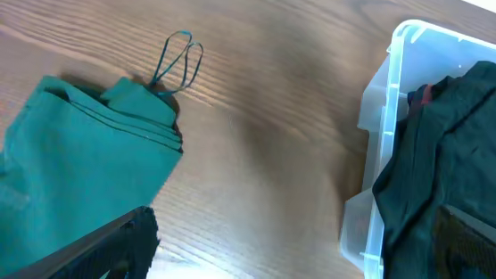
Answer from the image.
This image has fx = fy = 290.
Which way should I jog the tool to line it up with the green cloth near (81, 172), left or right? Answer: Left, no doubt.
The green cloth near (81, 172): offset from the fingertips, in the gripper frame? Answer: Shift 23.1 centimeters left, 12.3 centimeters down and 19.1 centimeters forward.
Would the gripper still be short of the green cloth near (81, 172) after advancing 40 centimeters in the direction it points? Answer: No.
